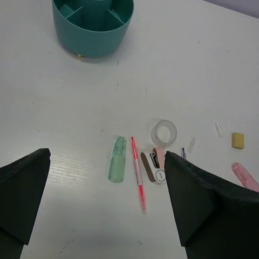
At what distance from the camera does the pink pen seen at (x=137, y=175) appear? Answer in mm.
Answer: 399 mm or so.
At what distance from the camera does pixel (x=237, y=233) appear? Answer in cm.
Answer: It's about 6 cm away.
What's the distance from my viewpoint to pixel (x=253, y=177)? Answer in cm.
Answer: Around 47 cm.
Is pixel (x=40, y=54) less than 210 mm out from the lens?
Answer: No
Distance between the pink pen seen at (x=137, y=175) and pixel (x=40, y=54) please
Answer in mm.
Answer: Roughly 308 mm in a straight line.
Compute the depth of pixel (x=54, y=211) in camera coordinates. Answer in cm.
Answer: Close to 35 cm.
